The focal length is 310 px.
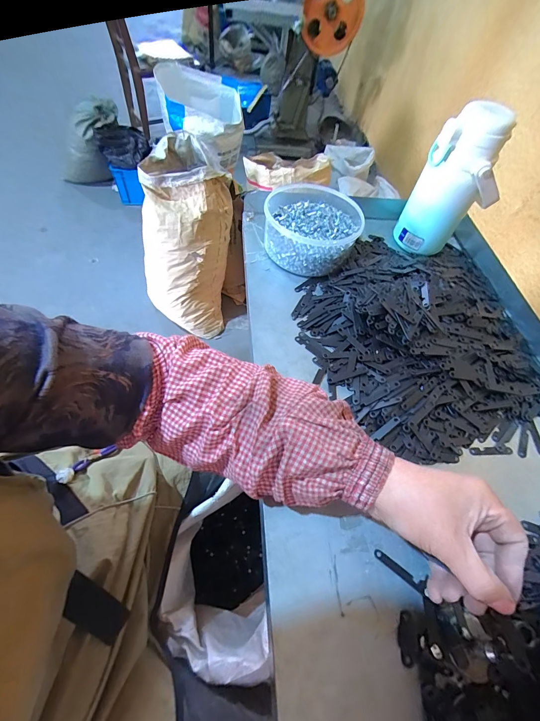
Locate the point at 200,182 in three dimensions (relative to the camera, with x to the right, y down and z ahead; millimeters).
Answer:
(-237, -602, 1053)

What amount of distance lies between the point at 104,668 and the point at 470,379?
1.716 ft

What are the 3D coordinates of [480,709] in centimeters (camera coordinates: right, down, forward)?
(15.1, 25.1, 22.4)

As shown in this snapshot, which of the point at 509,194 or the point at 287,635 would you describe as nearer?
the point at 287,635

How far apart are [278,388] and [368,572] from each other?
17.9 centimetres

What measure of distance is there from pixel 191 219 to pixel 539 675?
1.22m

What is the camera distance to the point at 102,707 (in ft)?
1.11

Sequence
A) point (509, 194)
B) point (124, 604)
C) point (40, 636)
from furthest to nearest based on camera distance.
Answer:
point (509, 194)
point (124, 604)
point (40, 636)

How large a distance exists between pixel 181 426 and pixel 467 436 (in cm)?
31.6

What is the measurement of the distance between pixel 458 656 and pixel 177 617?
1.292 feet

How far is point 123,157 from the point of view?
1.70 metres

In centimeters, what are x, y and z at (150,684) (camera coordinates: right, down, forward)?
(-14.4, 39.1, 37.6)

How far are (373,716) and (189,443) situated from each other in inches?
9.53

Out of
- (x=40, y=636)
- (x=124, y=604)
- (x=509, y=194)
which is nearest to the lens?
(x=40, y=636)

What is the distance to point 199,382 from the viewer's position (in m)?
0.27

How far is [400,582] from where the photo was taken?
27.1 centimetres

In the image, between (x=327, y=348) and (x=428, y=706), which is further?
(x=327, y=348)

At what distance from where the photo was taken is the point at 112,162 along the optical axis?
1.74m

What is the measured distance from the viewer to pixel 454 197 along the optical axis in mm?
460

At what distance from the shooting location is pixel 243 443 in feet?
0.88

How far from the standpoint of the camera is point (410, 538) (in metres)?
0.23

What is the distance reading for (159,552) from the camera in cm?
48.8

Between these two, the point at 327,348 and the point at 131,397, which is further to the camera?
the point at 327,348
